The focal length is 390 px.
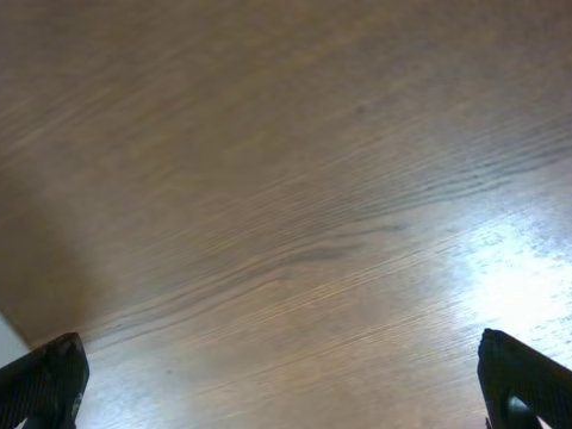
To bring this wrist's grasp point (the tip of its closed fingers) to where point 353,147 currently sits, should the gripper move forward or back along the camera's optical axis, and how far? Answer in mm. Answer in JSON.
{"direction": "forward", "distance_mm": 174}

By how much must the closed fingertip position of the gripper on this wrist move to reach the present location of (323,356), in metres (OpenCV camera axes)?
(0.035, 0.084, 0.227)

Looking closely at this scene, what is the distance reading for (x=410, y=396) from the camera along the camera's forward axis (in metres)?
0.331

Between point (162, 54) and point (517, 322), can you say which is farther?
point (517, 322)

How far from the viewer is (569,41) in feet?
0.807

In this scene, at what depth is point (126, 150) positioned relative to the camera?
0.274 m

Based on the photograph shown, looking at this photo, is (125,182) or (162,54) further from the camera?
(125,182)

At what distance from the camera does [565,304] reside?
0.987 feet

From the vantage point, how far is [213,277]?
302 millimetres

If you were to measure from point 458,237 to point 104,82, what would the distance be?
274mm

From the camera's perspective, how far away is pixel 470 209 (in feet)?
0.919

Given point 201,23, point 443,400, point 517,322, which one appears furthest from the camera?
point 443,400

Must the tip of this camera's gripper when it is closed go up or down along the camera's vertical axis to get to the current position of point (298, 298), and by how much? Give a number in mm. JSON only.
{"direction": "down", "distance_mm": 32}

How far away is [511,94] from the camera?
0.840 ft

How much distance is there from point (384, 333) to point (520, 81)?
0.670 ft

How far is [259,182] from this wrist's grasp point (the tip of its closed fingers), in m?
0.193

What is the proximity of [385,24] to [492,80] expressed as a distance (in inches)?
3.11

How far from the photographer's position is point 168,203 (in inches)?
11.22

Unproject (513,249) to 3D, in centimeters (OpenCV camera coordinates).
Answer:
(16.7, 2.6, 28.9)

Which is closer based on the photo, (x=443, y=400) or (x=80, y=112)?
(x=80, y=112)

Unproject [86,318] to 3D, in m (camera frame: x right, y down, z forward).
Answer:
(-0.168, 0.088, 0.318)

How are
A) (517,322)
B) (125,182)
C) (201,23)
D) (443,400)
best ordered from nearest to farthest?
(201,23) < (125,182) < (517,322) < (443,400)

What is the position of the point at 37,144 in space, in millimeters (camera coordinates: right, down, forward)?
(-182, -51, 275)

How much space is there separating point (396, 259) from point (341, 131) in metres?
0.104

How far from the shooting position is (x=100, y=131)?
270 millimetres

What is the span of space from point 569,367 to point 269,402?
0.808 feet

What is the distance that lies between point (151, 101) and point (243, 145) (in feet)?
0.230
